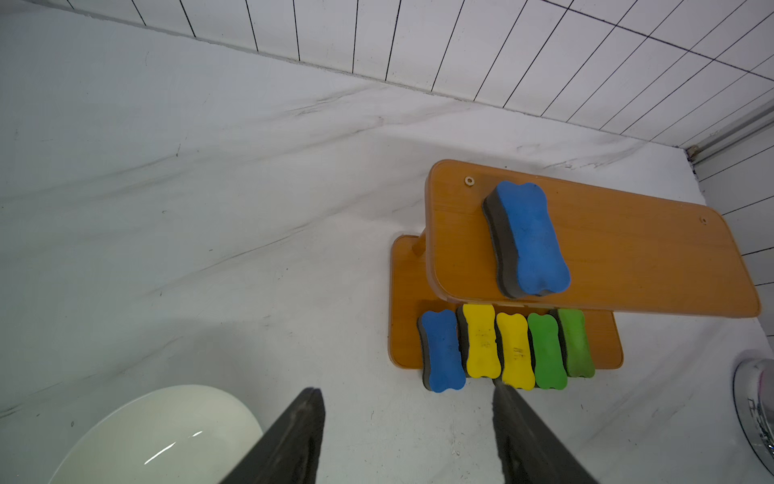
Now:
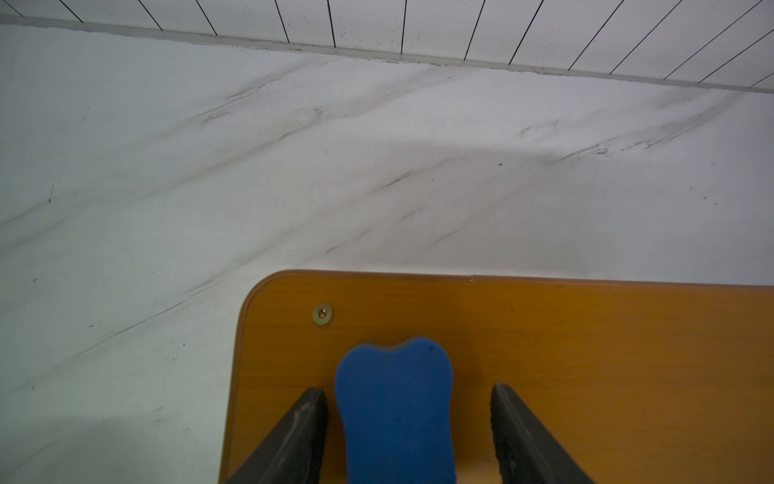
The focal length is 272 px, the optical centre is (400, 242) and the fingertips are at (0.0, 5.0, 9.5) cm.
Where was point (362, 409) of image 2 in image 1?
[511, 203]
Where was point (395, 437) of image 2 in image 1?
[527, 215]
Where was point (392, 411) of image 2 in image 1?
[524, 205]
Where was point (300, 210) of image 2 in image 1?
[371, 181]
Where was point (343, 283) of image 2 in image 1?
[477, 168]
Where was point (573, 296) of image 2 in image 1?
[584, 189]
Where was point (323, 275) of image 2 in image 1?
[467, 164]
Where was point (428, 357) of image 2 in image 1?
[534, 188]
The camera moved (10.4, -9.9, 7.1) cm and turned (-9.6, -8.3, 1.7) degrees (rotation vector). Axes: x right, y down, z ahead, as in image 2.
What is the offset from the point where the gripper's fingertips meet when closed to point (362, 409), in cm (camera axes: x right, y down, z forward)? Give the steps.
Same point in image 1: (511, 203)
Lens distortion: small
Without the rotation = (511, 203) rotated by (9.6, 8.3, -1.7) degrees = (564, 145)
Shift in y = 145 - 409 = -264 px
Pixels from centre = 145 - 242 = -97 px
Depth = (focal length * move down - pixels from centre * move ahead) / shift = (272 * (-9.9) - (-97) * 7.1) / (-264) = (-2692.8 - (-688.7)) / (-264) = -2004.1 / (-264) = 7.6 cm
Right of the camera ≈ -1.1 cm
Down from the camera ≈ 4.4 cm
From the fingertips = (right, down, depth) - fingertips = (-1.1, 4.4, 7.6) - (0.0, 5.0, 9.5) = (-1.1, -0.6, -1.9) cm
Would the fingertips close on that exact spot? maybe
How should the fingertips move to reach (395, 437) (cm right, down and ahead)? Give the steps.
Same point in image 1: (527, 215)
Lens distortion: small
Without the rotation = (527, 215) rotated by (9.6, 8.3, -1.7) degrees = (583, 158)
Shift in y = 158 - 437 = -279 px
Pixels from centre = 158 - 242 = -84 px
Depth = (focal length * move down - pixels from centre * move ahead) / shift = (272 * (-9.9) - (-84) * 7.1) / (-279) = (-2692.8 - (-596.4)) / (-279) = -2096.4 / (-279) = 7.5 cm
Right of the camera ≈ -0.2 cm
Down from the camera ≈ 5.0 cm
From the fingertips = (right, down, depth) - fingertips = (-0.2, 5.0, 7.5) - (0.0, 5.0, 9.5) = (-0.2, 0.0, -2.0) cm
Would the fingertips close on that exact spot? yes
